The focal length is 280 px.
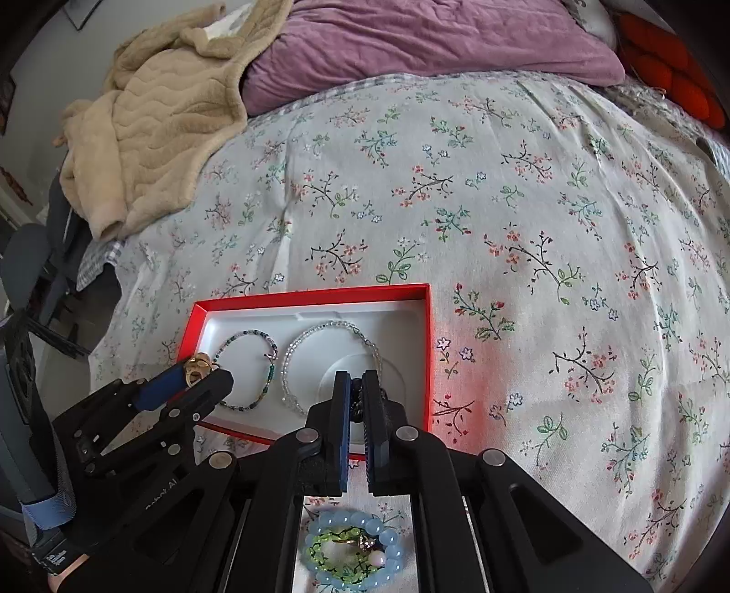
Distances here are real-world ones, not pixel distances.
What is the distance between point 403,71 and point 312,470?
0.552 meters

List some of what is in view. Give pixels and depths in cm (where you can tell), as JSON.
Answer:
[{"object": "pale blue bead bracelet", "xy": [365, 529]}, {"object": "green bead bracelet", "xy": [337, 548]}, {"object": "beige blanket", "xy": [159, 122], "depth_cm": 42.4}]

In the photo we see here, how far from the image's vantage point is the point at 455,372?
17.5 centimetres

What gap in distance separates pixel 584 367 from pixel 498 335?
68 millimetres

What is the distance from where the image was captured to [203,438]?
0.200 metres

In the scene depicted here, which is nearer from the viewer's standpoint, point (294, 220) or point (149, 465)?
point (149, 465)

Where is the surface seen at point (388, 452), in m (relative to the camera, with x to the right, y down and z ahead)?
(0.009, 0.042, 0.073)

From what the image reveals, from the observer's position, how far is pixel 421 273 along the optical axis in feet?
0.695

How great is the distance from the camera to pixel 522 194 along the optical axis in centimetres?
20.5

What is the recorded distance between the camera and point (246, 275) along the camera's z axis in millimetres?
268

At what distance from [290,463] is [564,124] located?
373 millimetres

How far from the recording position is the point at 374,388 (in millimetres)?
104

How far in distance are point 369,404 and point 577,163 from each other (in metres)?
0.297

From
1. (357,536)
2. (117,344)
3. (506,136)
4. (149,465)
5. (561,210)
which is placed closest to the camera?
(149,465)

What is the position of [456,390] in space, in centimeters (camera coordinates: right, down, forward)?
(6.5, 5.4, 16.9)

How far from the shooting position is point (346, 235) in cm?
25.1

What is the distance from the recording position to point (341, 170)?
279 mm

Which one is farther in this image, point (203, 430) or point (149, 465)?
point (203, 430)
